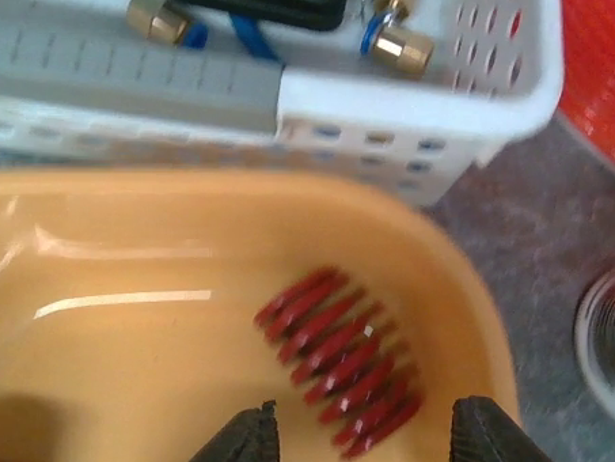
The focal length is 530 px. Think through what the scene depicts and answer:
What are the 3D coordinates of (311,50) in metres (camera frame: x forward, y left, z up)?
(0.209, -0.002, 0.070)

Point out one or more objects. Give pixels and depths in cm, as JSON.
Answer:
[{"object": "orange tray", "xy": [121, 237], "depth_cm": 14.4}, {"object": "red spring", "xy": [341, 362], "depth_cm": 15.2}]

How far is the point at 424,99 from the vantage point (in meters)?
0.114

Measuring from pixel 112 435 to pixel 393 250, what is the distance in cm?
10.4

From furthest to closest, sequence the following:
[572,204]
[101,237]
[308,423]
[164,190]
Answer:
[572,204]
[308,423]
[101,237]
[164,190]

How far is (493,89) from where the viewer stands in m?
0.148

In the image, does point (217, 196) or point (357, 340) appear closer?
point (217, 196)

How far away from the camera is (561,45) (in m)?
0.120

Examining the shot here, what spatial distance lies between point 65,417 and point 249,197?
0.315 ft

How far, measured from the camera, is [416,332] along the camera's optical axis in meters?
0.157

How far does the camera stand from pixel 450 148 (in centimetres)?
14.2

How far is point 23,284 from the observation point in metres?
0.161

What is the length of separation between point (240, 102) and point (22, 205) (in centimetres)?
5.7

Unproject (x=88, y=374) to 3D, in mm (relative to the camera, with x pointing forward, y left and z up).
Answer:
(168, 68, -45)

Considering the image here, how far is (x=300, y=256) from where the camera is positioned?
15.7 cm

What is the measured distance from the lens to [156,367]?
0.557 ft

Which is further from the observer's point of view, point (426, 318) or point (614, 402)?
point (614, 402)

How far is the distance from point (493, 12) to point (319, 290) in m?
0.100
